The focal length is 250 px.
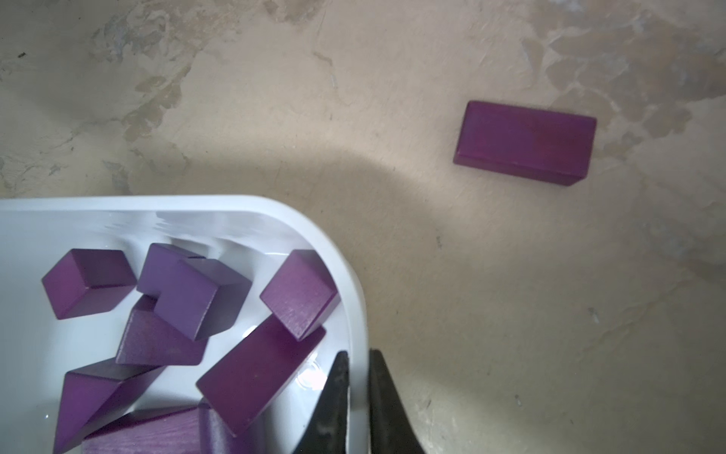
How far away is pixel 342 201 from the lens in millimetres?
158

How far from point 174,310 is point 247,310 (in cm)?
3.8

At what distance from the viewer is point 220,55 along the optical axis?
0.631 ft

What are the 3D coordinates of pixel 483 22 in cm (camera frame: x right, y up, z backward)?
(7.5, 11.4, -15.4)

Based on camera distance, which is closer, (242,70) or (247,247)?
(247,247)

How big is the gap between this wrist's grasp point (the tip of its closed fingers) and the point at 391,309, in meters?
0.052

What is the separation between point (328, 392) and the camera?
0.242 ft

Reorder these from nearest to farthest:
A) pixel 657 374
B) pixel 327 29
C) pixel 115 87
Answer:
1. pixel 657 374
2. pixel 327 29
3. pixel 115 87

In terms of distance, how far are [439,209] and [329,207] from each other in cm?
6.5

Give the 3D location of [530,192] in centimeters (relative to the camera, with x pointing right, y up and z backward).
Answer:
(9.2, 1.7, -13.7)

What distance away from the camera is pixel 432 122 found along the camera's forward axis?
153 millimetres

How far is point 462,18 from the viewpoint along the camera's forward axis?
157mm

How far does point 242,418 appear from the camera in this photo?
113 millimetres

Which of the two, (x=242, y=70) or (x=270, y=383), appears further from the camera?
(x=242, y=70)

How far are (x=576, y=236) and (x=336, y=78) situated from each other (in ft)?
0.537

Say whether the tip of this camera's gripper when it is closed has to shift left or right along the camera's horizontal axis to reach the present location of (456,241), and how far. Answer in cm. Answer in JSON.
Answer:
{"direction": "right", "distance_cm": 5.4}

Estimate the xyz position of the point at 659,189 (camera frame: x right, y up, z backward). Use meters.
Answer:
(0.148, 0.016, -0.125)

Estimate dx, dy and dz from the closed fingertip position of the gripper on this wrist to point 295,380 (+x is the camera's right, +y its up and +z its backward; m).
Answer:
(-0.037, -0.033, -0.053)

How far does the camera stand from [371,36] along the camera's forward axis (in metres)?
0.168

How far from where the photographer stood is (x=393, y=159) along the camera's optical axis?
15.5 centimetres

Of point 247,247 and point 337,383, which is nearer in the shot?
point 337,383

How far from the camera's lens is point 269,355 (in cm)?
12.8

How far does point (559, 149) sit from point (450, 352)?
0.109 meters

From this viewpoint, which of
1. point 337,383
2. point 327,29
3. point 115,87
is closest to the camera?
point 337,383

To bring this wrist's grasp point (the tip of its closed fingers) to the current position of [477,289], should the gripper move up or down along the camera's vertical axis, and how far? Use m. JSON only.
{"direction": "up", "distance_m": 0.019}

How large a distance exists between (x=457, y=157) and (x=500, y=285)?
0.067m

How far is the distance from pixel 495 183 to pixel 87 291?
244 mm
